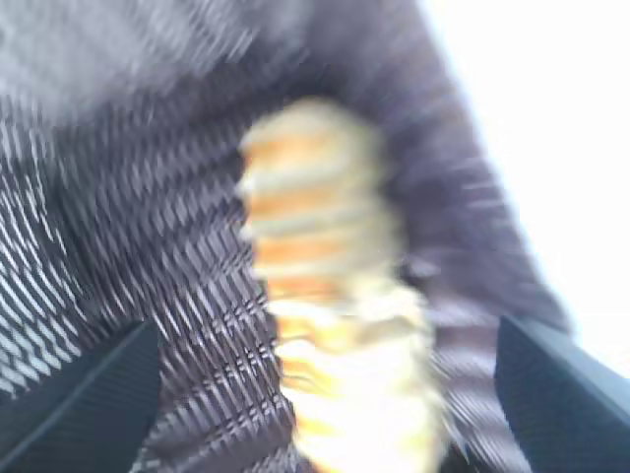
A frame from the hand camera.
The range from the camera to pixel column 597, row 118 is 24.2 centimeters.
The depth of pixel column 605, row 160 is 24.4 centimeters.
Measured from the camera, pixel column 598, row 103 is 24.1 centimeters away.
